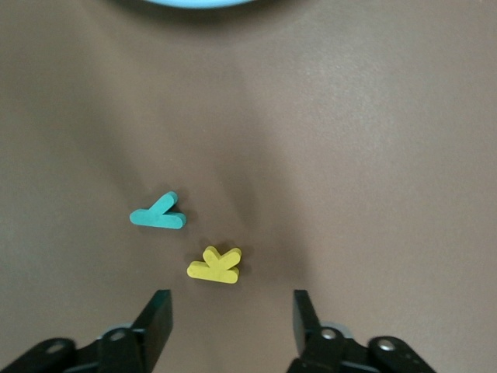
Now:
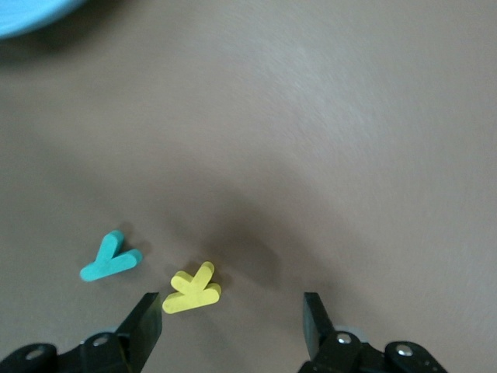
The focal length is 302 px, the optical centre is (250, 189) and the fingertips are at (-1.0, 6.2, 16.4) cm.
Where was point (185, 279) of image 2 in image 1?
[215, 255]
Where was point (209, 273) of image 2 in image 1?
[237, 258]
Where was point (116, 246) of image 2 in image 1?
[170, 206]
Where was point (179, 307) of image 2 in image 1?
[201, 275]
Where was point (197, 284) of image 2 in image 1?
[223, 263]
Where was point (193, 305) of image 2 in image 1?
[213, 278]
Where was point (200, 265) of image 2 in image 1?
[230, 249]
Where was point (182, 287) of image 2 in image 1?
[210, 261]
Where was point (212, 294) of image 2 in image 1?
[232, 276]
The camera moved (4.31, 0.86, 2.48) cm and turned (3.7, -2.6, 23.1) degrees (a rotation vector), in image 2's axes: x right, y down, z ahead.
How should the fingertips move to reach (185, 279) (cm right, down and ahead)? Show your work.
Same point in image 1: (215, 255)
Lens distortion: small
Corrected for the turn = (215, 255) rotated by (-3.7, 2.6, -23.1) degrees = (261, 281)
Parallax in x = 261 - 185 = 76 px
Pixels from centre = 261 - 250 = 11 px
Depth = (focal length · move right - pixels from centre · move ahead) / parallax = (302 · 4.31 - 11 · 2.48) / 76 = (1301.62 - 27.28) / 76 = 1274.34 / 76 = 16.8 cm
Right of the camera = (x - centre x) · depth / focal length = (185 - 250) · 16.8 / 302 = -3.6 cm
Down from the camera = (y - centre y) · depth / focal length = (279 - 189) · 16.8 / 302 = 5.0 cm
From the fingertips = (right, down, depth) - fingertips = (-3.6, 5.0, 16.8) - (-1.0, 6.2, 16.4) = (-2.6, -1.2, 0.4) cm
Between the fingers? maybe
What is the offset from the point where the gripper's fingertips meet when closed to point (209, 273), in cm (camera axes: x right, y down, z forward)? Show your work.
Same point in image 1: (237, 258)
Lens distortion: small
Corrected for the turn = (237, 258) rotated by (-3.7, 2.6, -23.1) degrees = (283, 275)
Parallax in x = 283 - 209 = 74 px
Pixels from centre = 283 - 250 = 33 px
Depth = (focal length · move right - pixels from centre · move ahead) / parallax = (302 · 4.31 - 33 · 2.48) / 74 = (1301.62 - 81.84) / 74 = 1219.78 / 74 = 16.5 cm
Right of the camera = (x - centre x) · depth / focal length = (209 - 250) · 16.5 / 302 = -2.2 cm
Down from the camera = (y - centre y) · depth / focal length = (273 - 189) · 16.5 / 302 = 4.6 cm
From the fingertips = (right, down, depth) - fingertips = (-2.2, 4.6, 16.5) - (-1.0, 6.2, 16.4) = (-1.2, -1.6, 0.1) cm
Between the fingers? maybe
